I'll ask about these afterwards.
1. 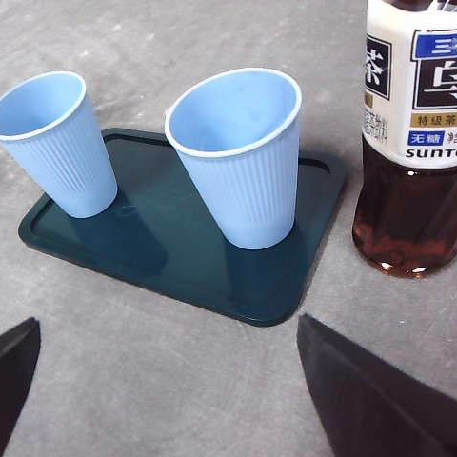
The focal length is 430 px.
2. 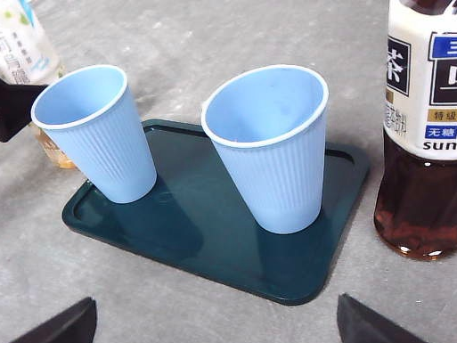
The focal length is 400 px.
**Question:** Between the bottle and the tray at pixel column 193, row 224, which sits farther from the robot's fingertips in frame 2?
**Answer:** tray

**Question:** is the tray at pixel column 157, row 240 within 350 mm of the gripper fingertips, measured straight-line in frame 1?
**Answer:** Yes.

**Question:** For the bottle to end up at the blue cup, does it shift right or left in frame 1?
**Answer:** left

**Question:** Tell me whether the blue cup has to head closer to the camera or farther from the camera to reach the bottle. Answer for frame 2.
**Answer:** closer

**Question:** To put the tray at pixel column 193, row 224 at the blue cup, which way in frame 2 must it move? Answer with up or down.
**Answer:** up

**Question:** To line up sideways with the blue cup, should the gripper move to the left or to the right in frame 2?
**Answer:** left

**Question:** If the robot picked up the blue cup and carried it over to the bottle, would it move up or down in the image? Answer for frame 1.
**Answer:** down

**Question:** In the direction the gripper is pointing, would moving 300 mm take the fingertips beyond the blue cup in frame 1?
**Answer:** Yes.

